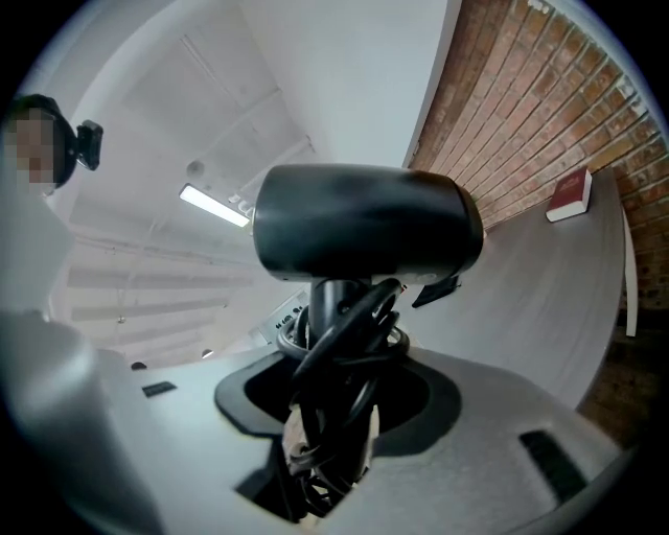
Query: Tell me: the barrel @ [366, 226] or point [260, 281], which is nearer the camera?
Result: Looks like the barrel @ [366, 226].
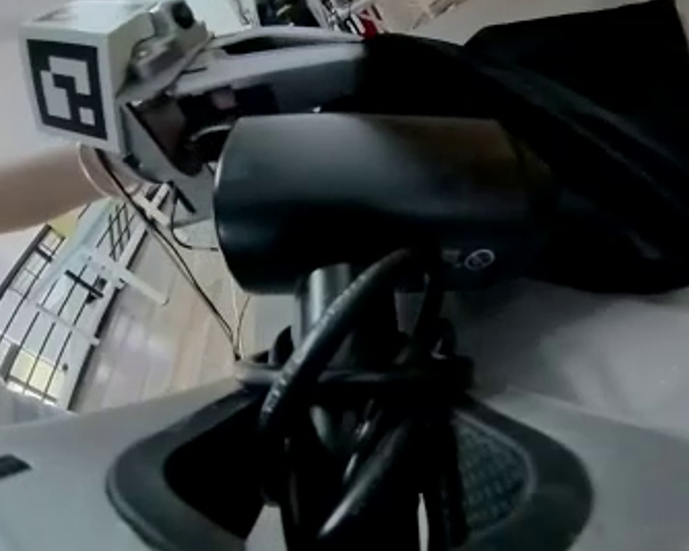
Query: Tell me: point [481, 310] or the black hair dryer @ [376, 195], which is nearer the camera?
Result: Looks like the black hair dryer @ [376, 195].
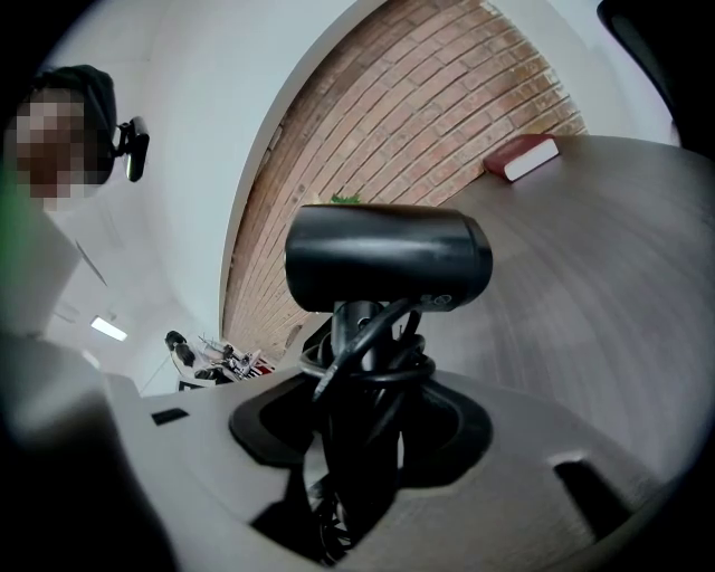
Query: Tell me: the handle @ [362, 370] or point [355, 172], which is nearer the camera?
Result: Looks like the handle @ [362, 370].
